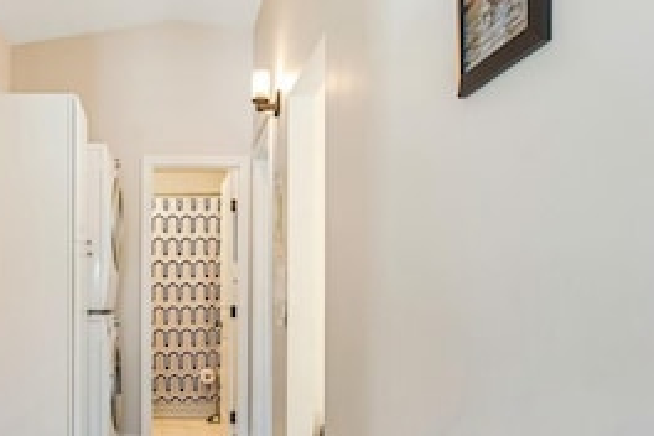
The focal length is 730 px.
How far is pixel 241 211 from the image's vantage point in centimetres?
488

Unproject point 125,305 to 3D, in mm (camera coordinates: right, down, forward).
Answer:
(-1348, 581, 4656)

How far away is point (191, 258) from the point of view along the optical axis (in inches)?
257

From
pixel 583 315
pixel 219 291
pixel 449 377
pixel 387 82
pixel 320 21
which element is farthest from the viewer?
pixel 219 291

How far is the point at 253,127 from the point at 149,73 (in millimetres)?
807

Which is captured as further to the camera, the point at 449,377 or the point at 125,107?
the point at 125,107

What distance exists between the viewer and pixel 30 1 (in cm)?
430

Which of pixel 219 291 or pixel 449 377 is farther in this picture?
pixel 219 291

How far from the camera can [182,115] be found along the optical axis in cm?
495

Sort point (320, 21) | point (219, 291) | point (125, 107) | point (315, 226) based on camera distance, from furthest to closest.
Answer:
point (219, 291) → point (125, 107) → point (315, 226) → point (320, 21)

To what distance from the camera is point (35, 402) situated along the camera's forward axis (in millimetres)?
3333

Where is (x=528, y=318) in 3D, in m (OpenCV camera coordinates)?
(0.30, 0.16, 1.21)

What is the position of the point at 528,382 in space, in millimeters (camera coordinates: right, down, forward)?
(300, 261, 1198)

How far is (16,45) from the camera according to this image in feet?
15.7

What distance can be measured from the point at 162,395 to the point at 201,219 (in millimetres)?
1658

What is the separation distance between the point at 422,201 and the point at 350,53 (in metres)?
0.83

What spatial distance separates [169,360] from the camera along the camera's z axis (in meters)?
6.43

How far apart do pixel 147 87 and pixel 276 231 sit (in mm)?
1777

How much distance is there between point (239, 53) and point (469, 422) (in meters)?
4.08

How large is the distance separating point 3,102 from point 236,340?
235cm

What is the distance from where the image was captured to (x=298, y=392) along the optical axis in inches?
128

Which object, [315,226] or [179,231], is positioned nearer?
[315,226]

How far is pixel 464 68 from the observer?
151cm
